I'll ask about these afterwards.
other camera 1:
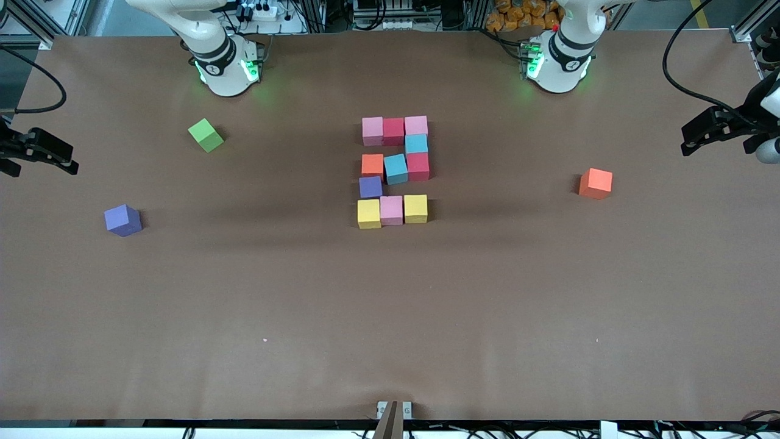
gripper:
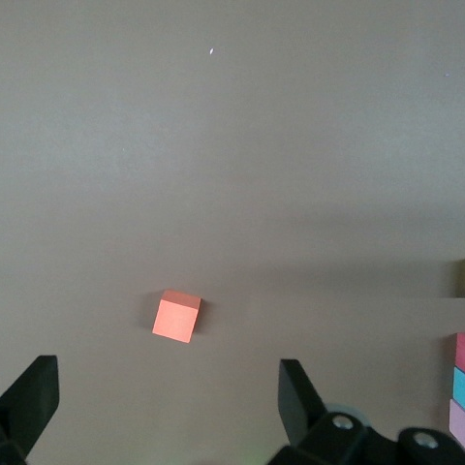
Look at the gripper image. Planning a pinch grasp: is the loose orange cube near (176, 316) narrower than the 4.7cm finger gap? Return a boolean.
false
